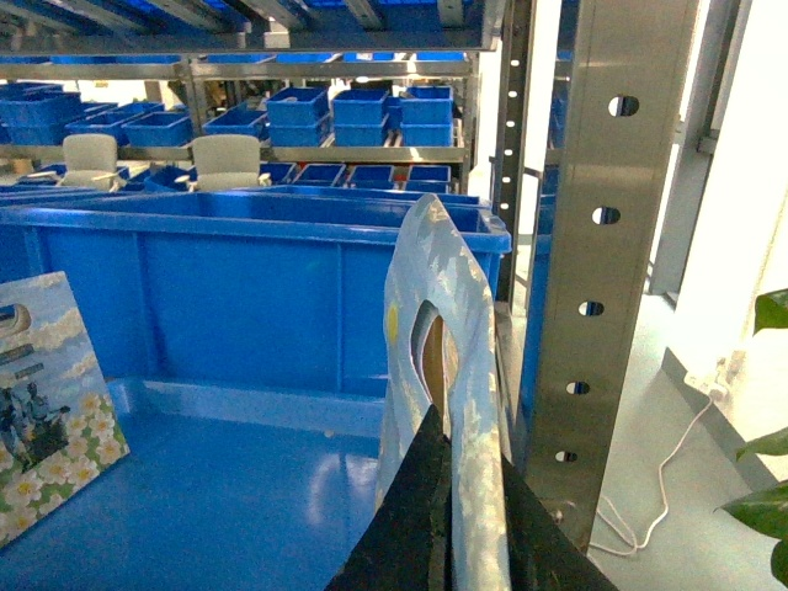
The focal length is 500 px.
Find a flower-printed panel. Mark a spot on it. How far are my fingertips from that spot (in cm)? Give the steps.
Where the fingertips would meet: at (448, 418), depth: about 10.1 cm
Flower-printed panel: at (49, 413), depth: about 34.5 cm
Forward = object depth - fingertip depth = 34.5 - 10.1 = 24.4 cm
Right of the fingertips: about -25.7 cm
Down from the fingertips: about 5.2 cm
Straight-line distance = sqrt(forward^2 + right^2 + down^2) = sqrt(24.4^2 + (-25.7)^2 + 5.2^2) = 35.8 cm
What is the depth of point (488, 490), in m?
0.073
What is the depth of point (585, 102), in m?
0.223
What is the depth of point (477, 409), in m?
0.081
